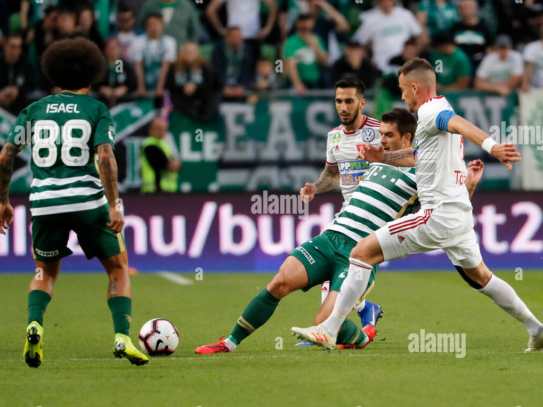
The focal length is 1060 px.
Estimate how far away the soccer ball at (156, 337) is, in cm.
727.3
